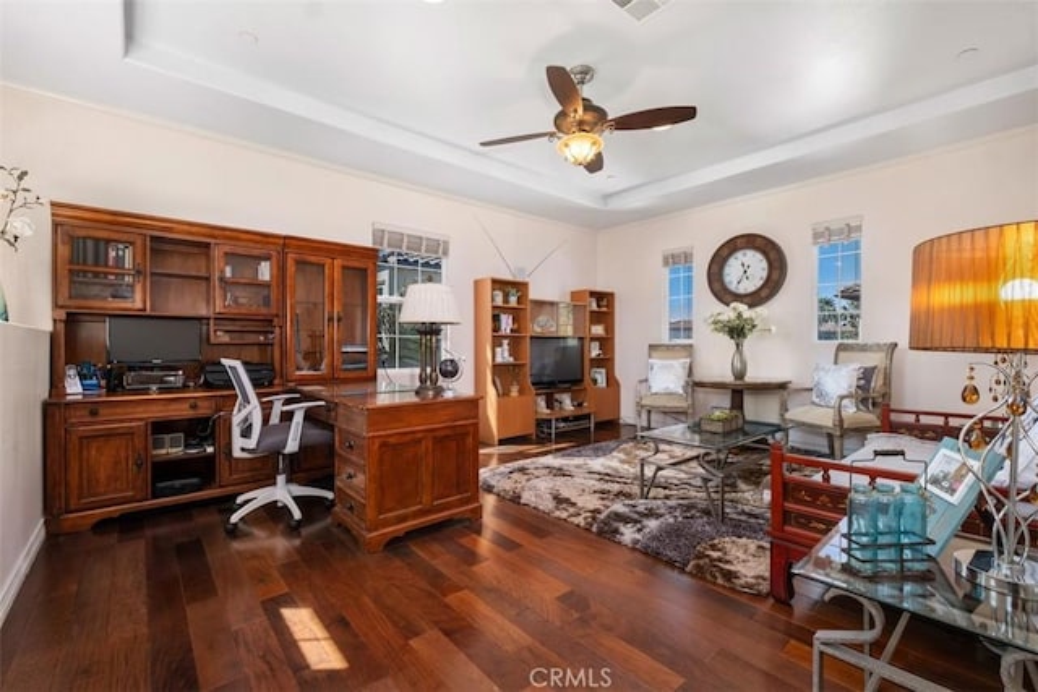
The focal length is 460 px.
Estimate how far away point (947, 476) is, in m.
1.418
